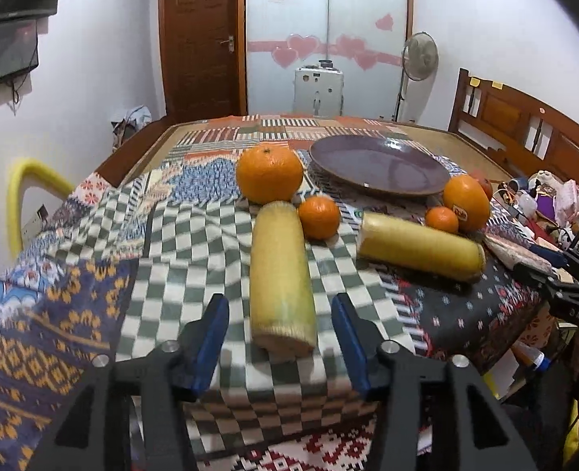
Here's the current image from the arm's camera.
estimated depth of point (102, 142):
1268mm.
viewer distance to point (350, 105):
1999mm.
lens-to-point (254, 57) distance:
1665mm.
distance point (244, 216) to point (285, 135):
851mm.
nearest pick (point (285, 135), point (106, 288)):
Point (106, 288).
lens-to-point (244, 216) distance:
233mm.
